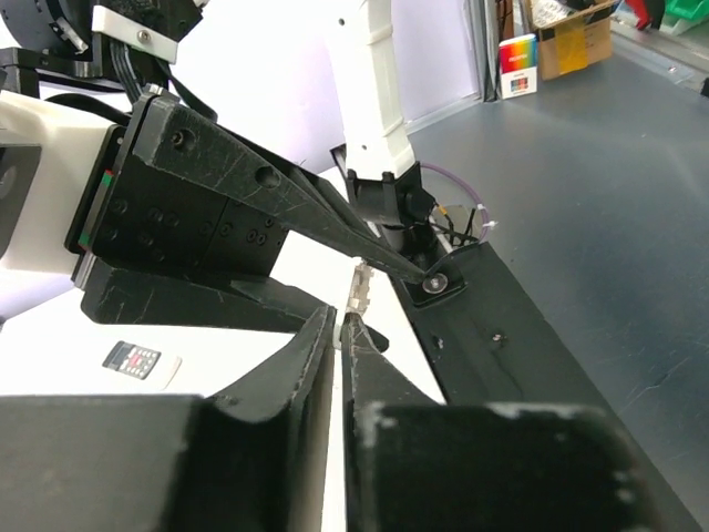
**Tell the distance of the fingers tips to the white strip at (109, 22).
A: 4 in
B: 7 in
C: 12 in**
B

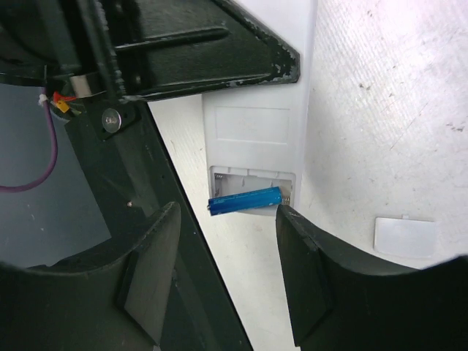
**Tell the distance of the fingers tips to the blue battery.**
1 in.

